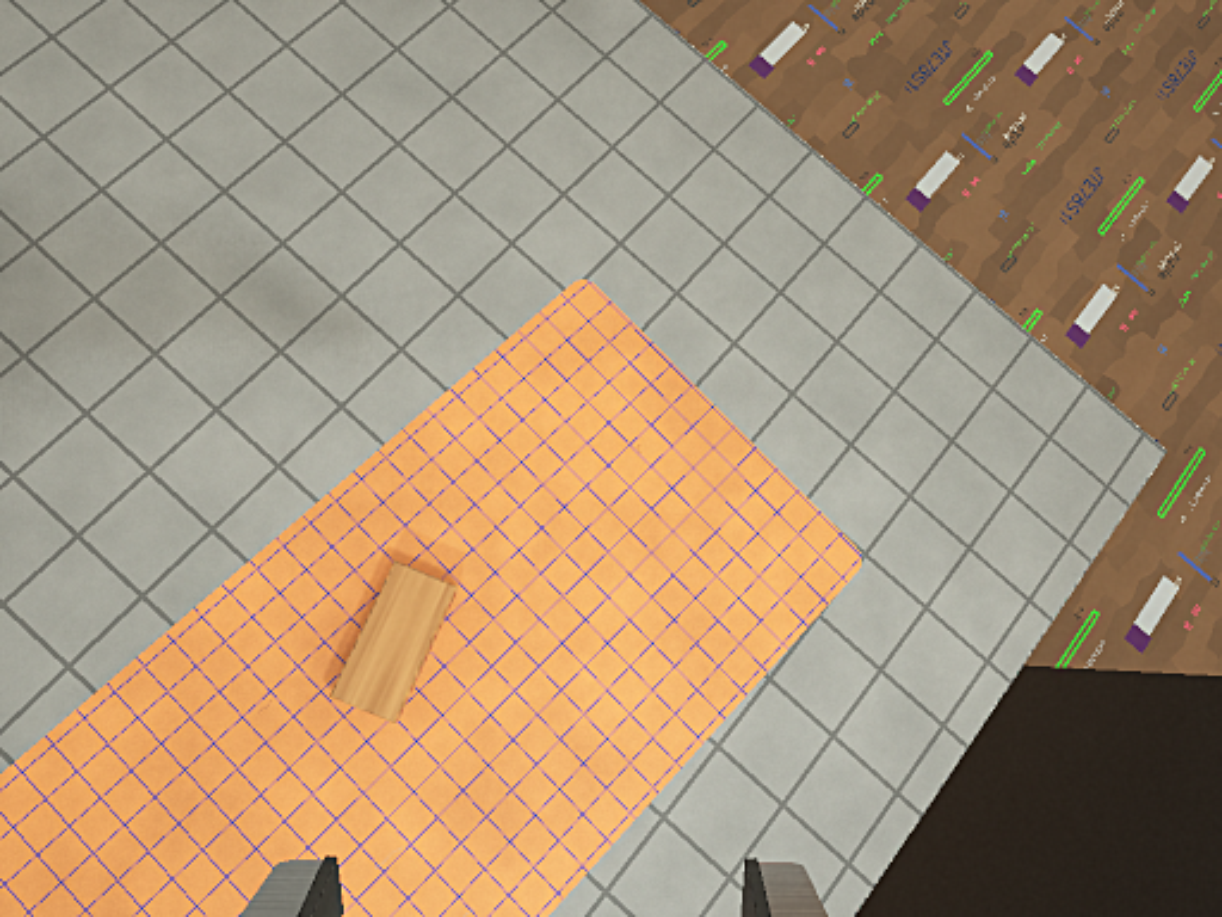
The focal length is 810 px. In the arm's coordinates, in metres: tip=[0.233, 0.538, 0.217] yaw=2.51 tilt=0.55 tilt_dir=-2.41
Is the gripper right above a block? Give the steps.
Block: pixel (395, 643)
Going straight down, the gripper lands at: (513, 711)
Gap right in the image: about -0.061 m
Gap up in the image: about 0.035 m
Image right, in the arm's axes = (cos(yaw), sin(yaw)) = (cos(2.51), sin(2.51)) = (-0.807, 0.590)
Image up, in the arm's axes = (-sin(yaw), cos(yaw)) = (-0.590, -0.807)
Move = gap right * image right + gap up * image up = -0.061 * (-0.807, 0.590) + 0.035 * (-0.590, -0.807) = (0.029, -0.064) m
New position = tip + move = (0.233, 0.538) + (0.029, -0.064) = (0.262, 0.474) m
Distance to move = sqrt(0.029^2 + (-0.064)^2) = 0.070 m
Lined up (within 0.02 m)? 0.070 >= 0.02, so no
